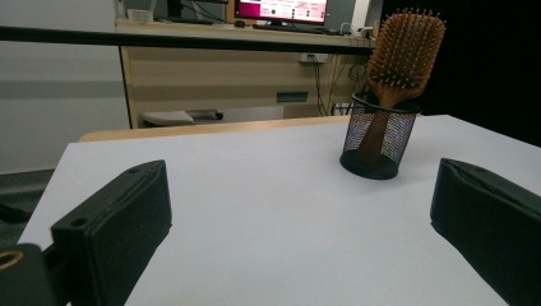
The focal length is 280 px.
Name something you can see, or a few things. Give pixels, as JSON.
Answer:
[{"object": "monitor", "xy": [281, 10]}, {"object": "mesh cup", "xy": [380, 137]}]

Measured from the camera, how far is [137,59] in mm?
1281

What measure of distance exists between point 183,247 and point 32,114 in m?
1.353

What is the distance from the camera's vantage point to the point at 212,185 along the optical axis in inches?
12.85

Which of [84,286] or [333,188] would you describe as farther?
[333,188]

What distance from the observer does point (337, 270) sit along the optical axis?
8.97 inches

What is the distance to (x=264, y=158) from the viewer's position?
1.315 feet

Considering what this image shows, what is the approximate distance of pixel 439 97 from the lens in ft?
3.980

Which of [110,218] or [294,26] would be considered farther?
[294,26]

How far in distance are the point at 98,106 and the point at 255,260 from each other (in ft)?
4.394

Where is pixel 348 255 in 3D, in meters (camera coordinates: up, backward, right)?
(-0.091, -0.244, 0.069)

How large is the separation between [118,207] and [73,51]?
4.622 ft

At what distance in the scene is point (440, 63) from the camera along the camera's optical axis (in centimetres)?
120.3

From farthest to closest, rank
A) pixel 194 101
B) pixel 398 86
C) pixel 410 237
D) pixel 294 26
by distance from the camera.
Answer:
1. pixel 294 26
2. pixel 194 101
3. pixel 398 86
4. pixel 410 237

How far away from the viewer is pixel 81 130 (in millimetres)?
1281

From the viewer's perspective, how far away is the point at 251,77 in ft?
5.100

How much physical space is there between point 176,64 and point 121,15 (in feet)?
1.023

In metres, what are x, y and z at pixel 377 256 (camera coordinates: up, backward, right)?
(-0.092, -0.245, 0.094)
